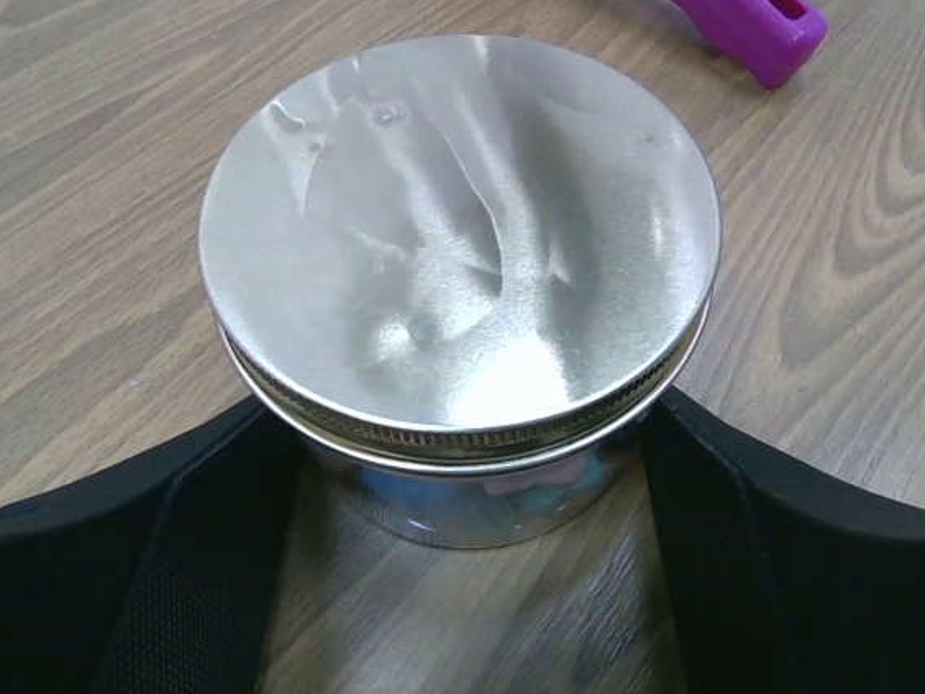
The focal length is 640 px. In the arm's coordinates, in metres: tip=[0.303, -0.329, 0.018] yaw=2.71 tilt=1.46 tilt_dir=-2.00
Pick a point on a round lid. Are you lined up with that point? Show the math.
Round lid: at (458, 238)
Where the gripper would land, going straight down: (473, 389)
Offset right in the picture ≈ -0.001 m
Offset up in the picture ≈ -0.006 m, after correcting for the viewing angle (in raw pixels, the point is above the landing spot)
Picture right, in the arm's axes = (cos(yaw), sin(yaw)) = (cos(2.71), sin(2.71)) = (-0.908, 0.418)
Picture up, in the arm's axes = (-sin(yaw), cos(yaw)) = (-0.418, -0.908)
Move = offset right × picture right + offset up × picture up = -0.001 × (-0.908, 0.418) + (-0.006) × (-0.418, -0.908) = (0.003, 0.005) m
Target = tip + move = (0.303, -0.329) + (0.003, 0.005) = (0.306, -0.324) m
Distance to move = √(0.003² + 0.005²) = 0.006 m
Lined up (within 0.02 m)? 0.006 < 0.02, so yes
